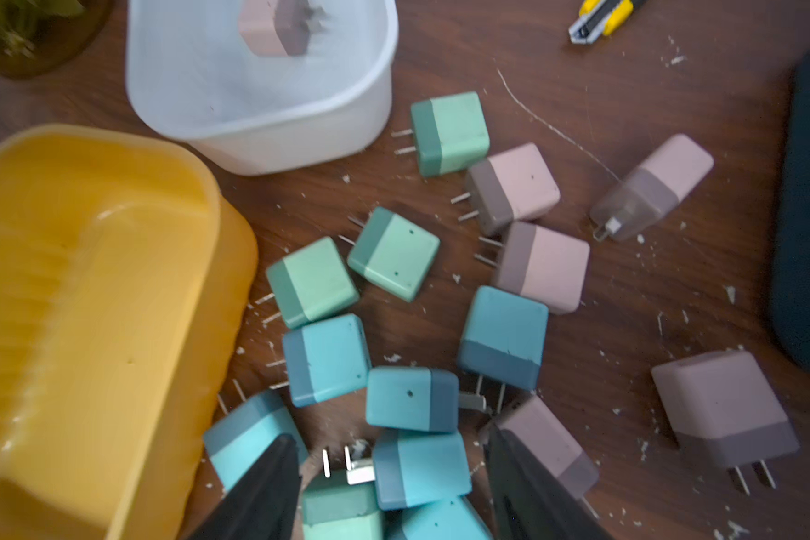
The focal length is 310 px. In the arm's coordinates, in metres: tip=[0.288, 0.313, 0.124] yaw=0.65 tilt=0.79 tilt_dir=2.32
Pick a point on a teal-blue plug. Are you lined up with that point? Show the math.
Teal-blue plug: pixel (416, 467)
Going straight down, the gripper lands at: (396, 423)
Error right in the image ≈ 0.009 m
Error up in the image ≈ -0.019 m
Image right, in the arm's axes = (cos(yaw), sin(yaw)) = (cos(0.65), sin(0.65)) = (0.796, 0.605)
Image up, in the arm's axes = (-sin(yaw), cos(yaw)) = (-0.605, 0.796)
Move = error right × image right + error up × image up = 0.009 × (0.796, 0.605) + (-0.019) × (-0.605, 0.796) = (0.019, -0.010) m
New position = tip + move = (0.288, 0.313) + (0.019, -0.010) = (0.307, 0.303) m
Distance to move = √(0.019² + (-0.010)²) = 0.021 m
Lined up (within 0.02 m)? 0.021 ≥ 0.02, so no
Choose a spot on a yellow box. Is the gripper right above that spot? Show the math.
Yellow box: pixel (91, 253)
Going straight down, the gripper lands at: (396, 423)
Error right in the image ≈ -0.241 m
Error up in the image ≈ 0.106 m
Image right, in the arm's axes = (cos(yaw), sin(yaw)) = (cos(0.65), sin(0.65)) = (0.796, 0.605)
Image up, in the arm's axes = (-sin(yaw), cos(yaw)) = (-0.605, 0.796)
Move = error right × image right + error up × image up = -0.241 × (0.796, 0.605) + 0.106 × (-0.605, 0.796) = (-0.256, -0.061) m
New position = tip + move = (0.288, 0.313) + (-0.256, -0.061) = (0.032, 0.252) m
Distance to move = √((-0.256)² + (-0.061)²) = 0.263 m
Lined up (within 0.02 m)? 0.263 ≥ 0.02, so no
